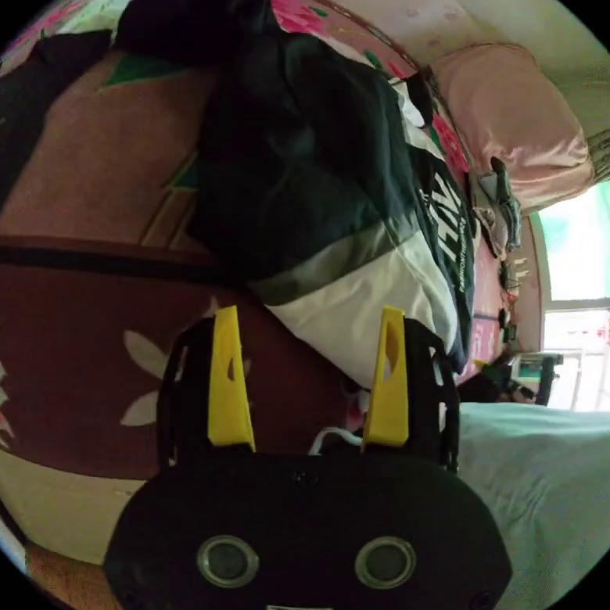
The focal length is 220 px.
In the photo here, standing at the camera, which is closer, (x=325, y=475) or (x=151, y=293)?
(x=325, y=475)

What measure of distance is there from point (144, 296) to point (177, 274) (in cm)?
3.8

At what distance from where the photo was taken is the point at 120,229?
0.160 meters

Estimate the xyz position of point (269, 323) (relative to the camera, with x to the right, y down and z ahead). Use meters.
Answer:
(-0.038, 0.020, 0.236)

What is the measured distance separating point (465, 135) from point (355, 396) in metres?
1.689

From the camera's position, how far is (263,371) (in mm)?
232

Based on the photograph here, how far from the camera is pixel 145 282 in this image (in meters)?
0.174

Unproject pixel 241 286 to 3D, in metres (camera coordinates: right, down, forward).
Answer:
(-0.066, -0.019, 0.223)

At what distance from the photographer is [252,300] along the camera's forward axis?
0.228m

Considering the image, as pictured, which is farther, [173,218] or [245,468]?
[173,218]

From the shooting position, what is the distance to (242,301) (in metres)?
0.223

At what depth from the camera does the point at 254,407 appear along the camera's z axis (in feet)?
0.730

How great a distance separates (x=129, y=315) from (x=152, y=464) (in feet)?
0.510

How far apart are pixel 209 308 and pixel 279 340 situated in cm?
8.3

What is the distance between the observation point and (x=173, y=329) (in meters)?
0.185

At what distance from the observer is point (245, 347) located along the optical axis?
0.220 m

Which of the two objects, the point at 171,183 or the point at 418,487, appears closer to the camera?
the point at 418,487

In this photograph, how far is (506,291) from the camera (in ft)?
3.454

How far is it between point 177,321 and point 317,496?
0.193 m

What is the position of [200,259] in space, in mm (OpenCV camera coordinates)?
(-103, -45, 202)

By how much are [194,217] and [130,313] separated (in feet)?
0.365
